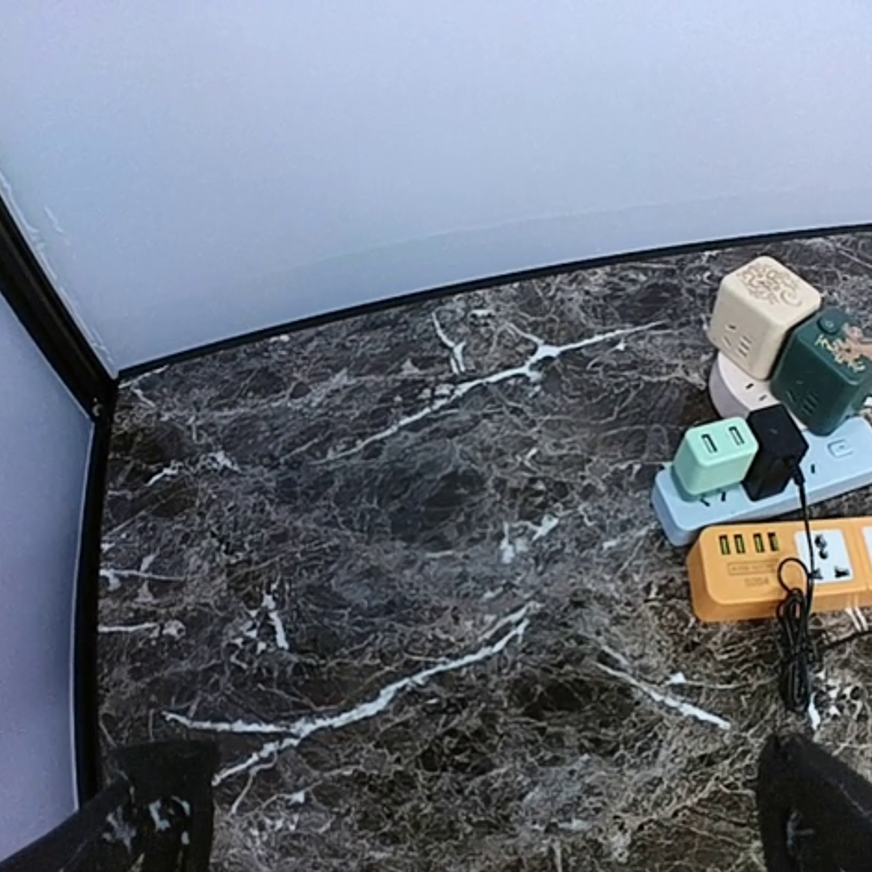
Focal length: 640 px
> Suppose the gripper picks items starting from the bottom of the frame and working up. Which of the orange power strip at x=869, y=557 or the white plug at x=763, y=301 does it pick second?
The white plug.
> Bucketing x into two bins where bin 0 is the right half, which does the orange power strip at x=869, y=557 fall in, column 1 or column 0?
Column 0.
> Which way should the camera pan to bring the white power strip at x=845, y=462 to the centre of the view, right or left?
Right.
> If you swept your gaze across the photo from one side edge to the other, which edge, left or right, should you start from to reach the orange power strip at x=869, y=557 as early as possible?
Right.
